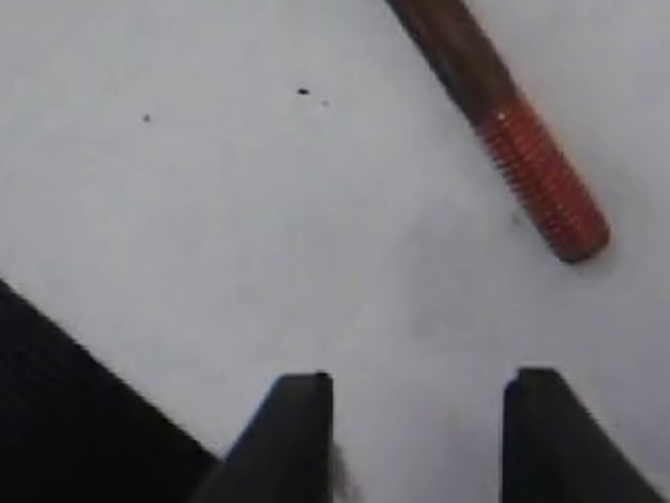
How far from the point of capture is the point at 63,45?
0.179m

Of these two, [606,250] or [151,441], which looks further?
[151,441]

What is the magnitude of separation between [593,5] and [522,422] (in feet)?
0.277

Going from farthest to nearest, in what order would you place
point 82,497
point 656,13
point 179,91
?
point 82,497 > point 179,91 > point 656,13

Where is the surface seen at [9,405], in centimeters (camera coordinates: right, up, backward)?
(-5.9, -2.7, -19.9)

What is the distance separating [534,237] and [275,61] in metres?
0.053

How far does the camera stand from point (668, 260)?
16.7 centimetres

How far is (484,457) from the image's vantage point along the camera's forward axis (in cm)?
18.4

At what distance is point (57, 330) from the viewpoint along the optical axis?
19.4 centimetres

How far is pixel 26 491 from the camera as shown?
0.665 feet

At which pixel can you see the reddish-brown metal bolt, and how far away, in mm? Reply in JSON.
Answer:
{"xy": [440, 28], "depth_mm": 152}

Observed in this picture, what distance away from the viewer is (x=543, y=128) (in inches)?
6.21

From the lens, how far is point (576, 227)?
6.24 inches

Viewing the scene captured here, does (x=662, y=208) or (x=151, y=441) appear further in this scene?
(x=151, y=441)

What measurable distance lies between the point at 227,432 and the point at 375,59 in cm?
7.4

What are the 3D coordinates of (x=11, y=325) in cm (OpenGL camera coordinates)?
(-5.9, -1.3, -19.5)

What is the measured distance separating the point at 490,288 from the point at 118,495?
0.080 metres

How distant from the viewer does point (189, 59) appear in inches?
6.88
